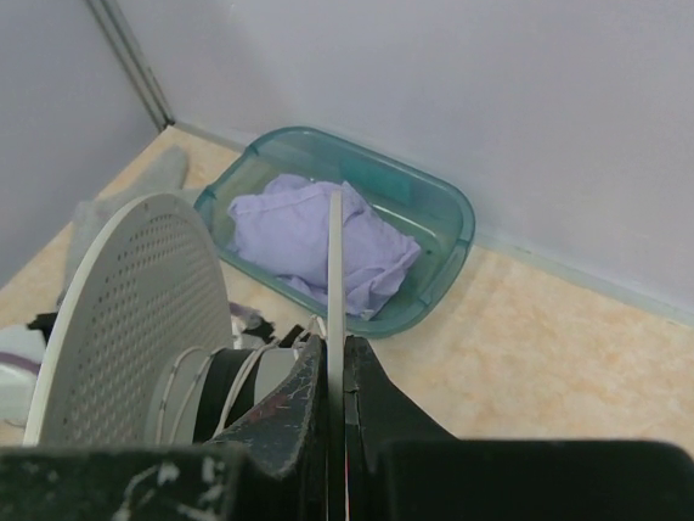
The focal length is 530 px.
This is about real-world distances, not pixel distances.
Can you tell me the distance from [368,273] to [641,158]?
33.0 cm

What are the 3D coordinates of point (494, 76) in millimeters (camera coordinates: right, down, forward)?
(160, -200, 569)

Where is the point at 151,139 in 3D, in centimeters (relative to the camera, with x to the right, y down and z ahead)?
(-37.6, -23.3, 102.0)

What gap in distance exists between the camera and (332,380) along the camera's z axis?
0.107 meters

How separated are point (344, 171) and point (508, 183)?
25.3 centimetres

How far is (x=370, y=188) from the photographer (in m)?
0.796

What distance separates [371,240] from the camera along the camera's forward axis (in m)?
0.683

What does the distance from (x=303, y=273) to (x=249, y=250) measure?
0.082 meters

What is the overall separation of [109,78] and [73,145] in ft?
0.423

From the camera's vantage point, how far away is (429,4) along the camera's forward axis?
1.790ft

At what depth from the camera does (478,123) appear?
63.2cm

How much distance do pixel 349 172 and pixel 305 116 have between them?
0.107 m

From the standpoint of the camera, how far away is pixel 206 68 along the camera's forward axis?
844 millimetres

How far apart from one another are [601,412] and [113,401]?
59.4 cm

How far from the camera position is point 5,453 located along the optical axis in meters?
0.033

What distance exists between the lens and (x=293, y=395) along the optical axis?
9.7 centimetres

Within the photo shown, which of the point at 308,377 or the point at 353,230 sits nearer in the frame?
the point at 308,377

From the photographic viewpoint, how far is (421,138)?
27.64 inches

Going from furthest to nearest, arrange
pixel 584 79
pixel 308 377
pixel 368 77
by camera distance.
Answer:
pixel 368 77 > pixel 584 79 > pixel 308 377

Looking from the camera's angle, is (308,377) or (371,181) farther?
(371,181)

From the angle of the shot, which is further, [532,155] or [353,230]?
[353,230]

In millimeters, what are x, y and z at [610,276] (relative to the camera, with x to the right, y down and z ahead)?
(353, 22, 693)

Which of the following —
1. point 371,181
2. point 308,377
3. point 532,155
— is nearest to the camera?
point 308,377
